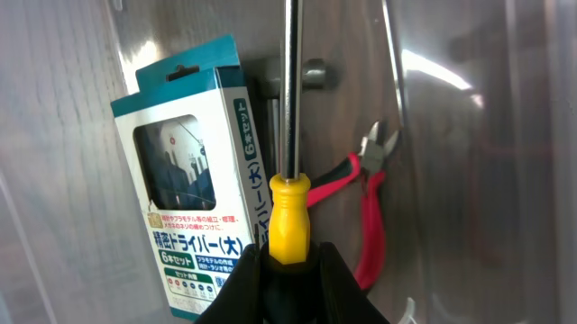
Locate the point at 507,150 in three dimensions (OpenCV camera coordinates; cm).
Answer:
(13.9, -0.6, 18.2)

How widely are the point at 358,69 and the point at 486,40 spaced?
7.7 centimetres

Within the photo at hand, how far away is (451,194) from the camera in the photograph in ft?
0.614

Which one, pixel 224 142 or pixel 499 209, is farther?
pixel 499 209

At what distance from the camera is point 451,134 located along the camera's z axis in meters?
0.181

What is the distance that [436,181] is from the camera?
186 mm

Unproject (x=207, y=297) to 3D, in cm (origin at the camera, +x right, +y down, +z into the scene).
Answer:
(-4.2, 7.4, 15.7)

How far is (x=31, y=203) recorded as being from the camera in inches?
7.58

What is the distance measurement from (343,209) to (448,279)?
3.48 inches

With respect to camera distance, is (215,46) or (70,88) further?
(70,88)

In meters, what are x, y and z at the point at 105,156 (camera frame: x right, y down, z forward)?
(-0.115, -0.003, 0.186)

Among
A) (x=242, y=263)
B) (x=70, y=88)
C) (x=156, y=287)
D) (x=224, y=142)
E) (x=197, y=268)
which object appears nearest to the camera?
(x=242, y=263)

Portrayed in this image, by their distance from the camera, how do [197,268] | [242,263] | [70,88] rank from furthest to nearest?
[70,88] > [197,268] > [242,263]

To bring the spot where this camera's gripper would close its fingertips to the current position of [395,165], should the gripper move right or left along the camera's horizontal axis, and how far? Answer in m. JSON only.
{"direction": "right", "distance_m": 0.069}

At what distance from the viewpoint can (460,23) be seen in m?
0.170

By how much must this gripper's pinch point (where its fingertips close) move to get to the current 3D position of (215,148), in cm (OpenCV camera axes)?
(-3.1, -4.0, 3.6)

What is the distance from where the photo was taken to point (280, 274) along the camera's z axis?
8.0cm

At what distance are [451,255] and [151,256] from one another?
20.2 cm

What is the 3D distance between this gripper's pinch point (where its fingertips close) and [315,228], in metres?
0.100

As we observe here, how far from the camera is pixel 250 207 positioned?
0.443 ft

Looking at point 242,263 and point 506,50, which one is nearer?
point 242,263

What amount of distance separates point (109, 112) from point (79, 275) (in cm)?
11.7

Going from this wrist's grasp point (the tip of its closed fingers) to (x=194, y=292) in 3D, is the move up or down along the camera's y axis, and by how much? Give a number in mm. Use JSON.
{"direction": "down", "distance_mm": 38}

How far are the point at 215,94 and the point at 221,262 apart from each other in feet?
0.267

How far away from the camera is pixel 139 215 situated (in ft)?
0.633

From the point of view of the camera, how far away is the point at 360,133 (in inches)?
7.12

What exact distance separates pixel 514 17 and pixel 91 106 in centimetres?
26.0
